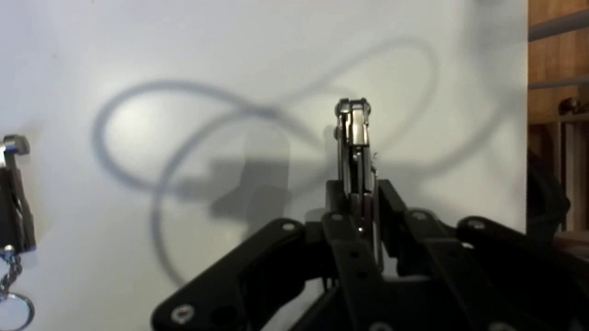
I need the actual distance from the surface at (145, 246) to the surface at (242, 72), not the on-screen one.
Roughly 135 mm.

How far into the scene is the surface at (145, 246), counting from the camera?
224 mm.

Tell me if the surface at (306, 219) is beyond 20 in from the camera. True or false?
False.

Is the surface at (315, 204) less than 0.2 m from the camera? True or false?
False.

